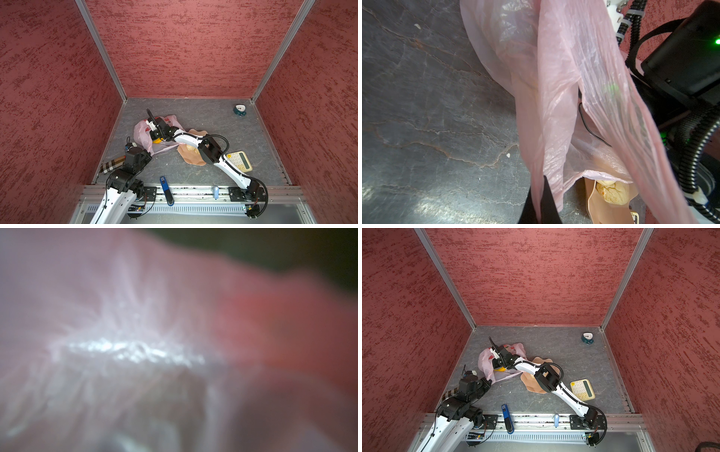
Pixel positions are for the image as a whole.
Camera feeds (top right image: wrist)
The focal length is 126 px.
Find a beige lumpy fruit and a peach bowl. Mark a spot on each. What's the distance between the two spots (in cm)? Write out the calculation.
Beige lumpy fruit: at (611, 192), depth ~ 30.1 cm
Peach bowl: at (604, 211), depth ~ 33.0 cm
Offset in the image plane ~ 6.6 cm
Depth offset = 33.0 - 30.1 = 2.9 cm
Straight-line distance = sqrt(offset in the image plane**2 + depth offset**2) = sqrt(6.6**2 + 2.9**2) = 7.2 cm
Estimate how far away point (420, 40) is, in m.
0.15
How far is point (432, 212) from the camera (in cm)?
14.2
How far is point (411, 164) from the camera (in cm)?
13.4
